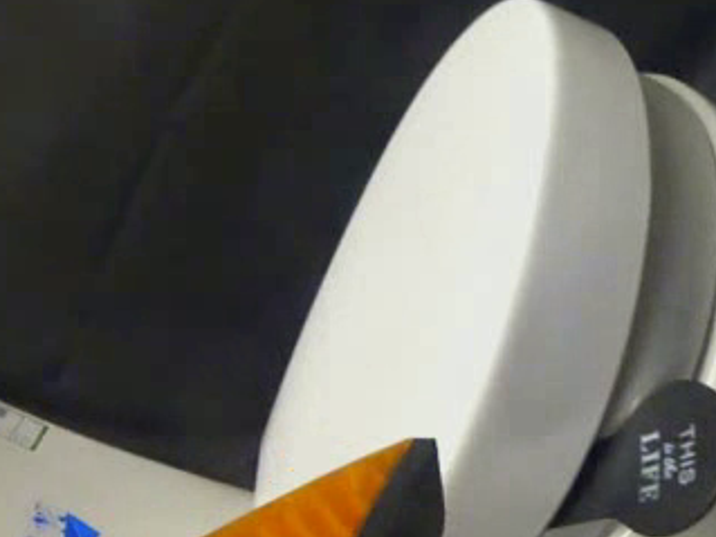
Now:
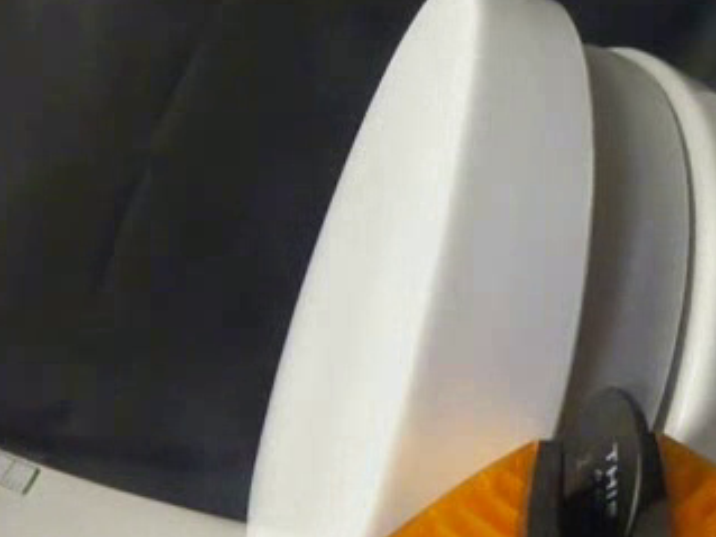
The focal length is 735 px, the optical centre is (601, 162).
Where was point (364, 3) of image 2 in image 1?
out of view
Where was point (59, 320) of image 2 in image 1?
[60, 281]
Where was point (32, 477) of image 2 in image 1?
[40, 434]
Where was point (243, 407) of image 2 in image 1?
[233, 379]
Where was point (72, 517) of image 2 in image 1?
[79, 476]
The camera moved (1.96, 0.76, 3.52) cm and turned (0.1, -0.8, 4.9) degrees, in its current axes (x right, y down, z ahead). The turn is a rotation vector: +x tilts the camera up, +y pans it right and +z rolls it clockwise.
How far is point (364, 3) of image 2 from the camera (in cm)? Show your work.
Same point in image 1: out of view, so can't triangulate
Depth by eye ≈ 85.1 cm
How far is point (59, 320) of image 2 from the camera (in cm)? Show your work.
Same point in image 1: (60, 281)
Lens distortion: too large to triangulate
Depth by eye ≈ 79.2 cm
